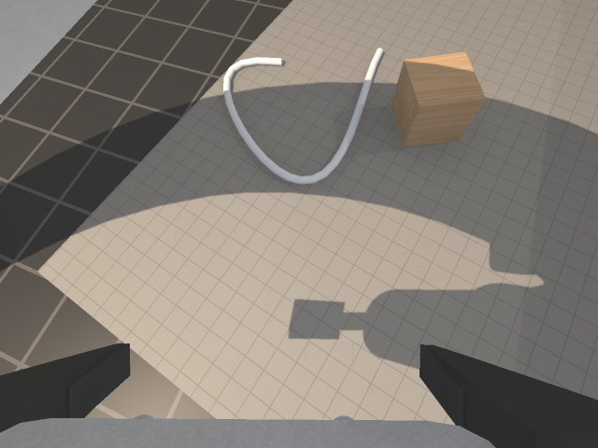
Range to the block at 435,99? 222 mm
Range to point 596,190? 239 mm
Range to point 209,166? 268 mm
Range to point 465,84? 226 mm
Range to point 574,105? 271 mm
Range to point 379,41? 314 mm
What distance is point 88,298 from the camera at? 230 mm
